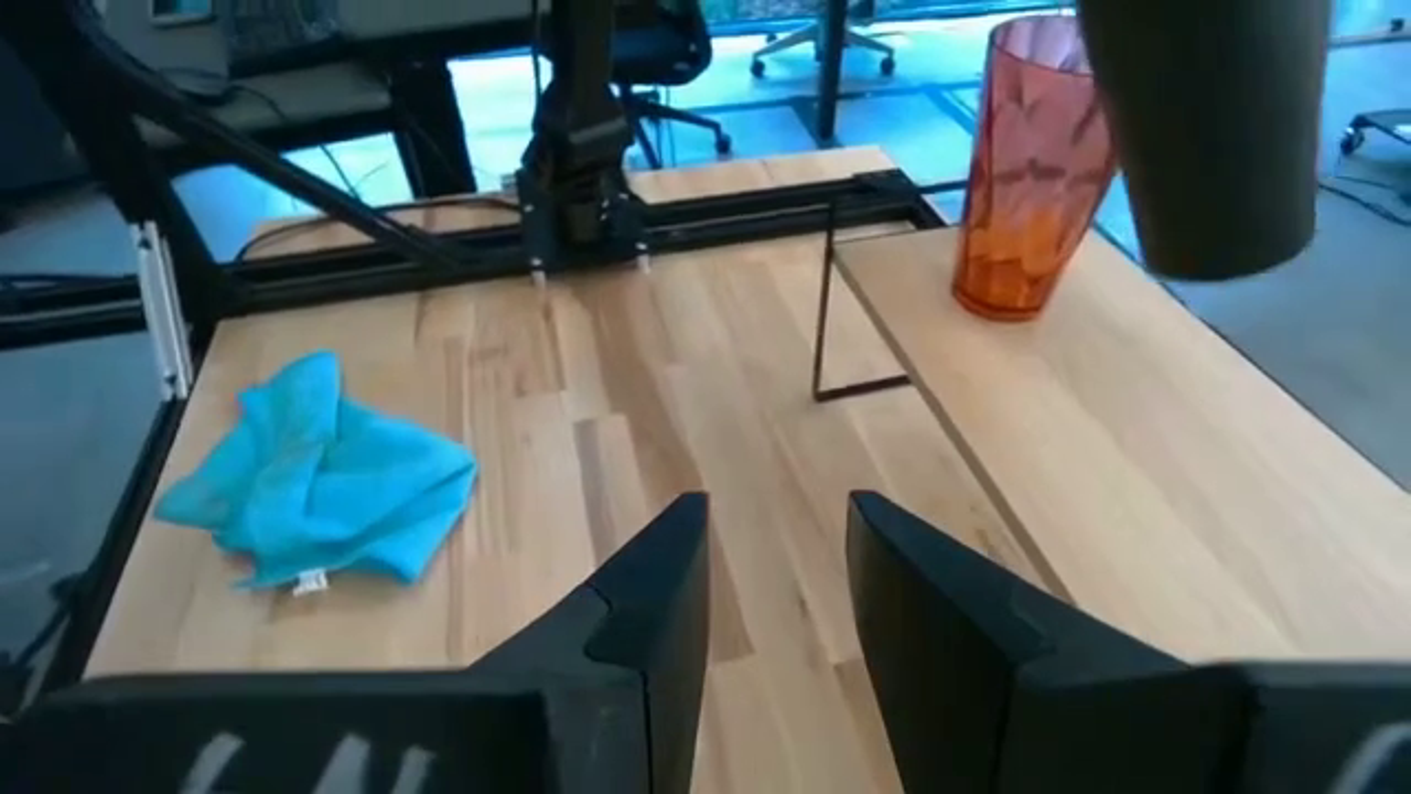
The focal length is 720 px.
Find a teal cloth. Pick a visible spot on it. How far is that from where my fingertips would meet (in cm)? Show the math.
Where the fingertips would meet: at (790, 523), depth ≈ 10.9 cm
Teal cloth: at (331, 486), depth ≈ 50.2 cm
Ahead = object depth − fingertip depth = 50.2 − 10.9 = 39.3 cm
Right of the fingertips ≈ -28.4 cm
Down from the fingertips ≈ 4.1 cm
Distance = √(ahead² + right² + down²) = √(39.3² + (-28.4)² + 4.1²) = 48.7 cm
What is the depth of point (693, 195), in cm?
85.2
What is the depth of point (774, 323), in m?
0.691
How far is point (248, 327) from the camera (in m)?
0.685
